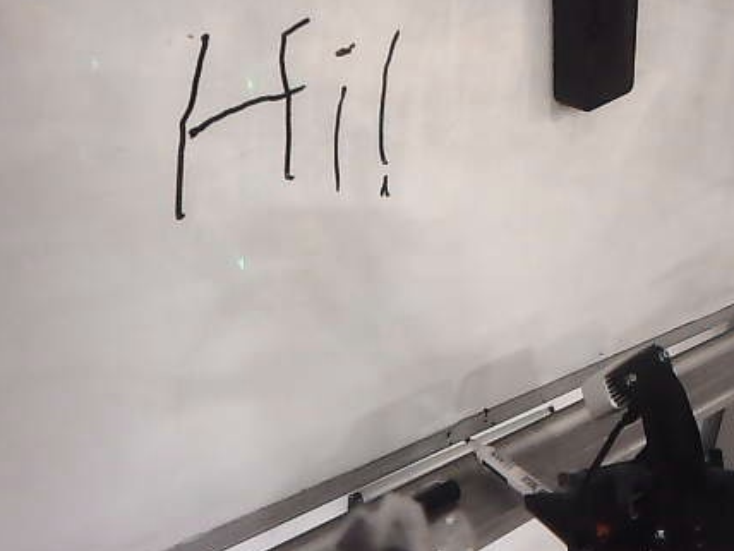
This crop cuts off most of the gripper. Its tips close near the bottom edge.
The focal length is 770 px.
Q: how far are the fingertips from the marker at (503, 467)? Approx. 36.9 centimeters
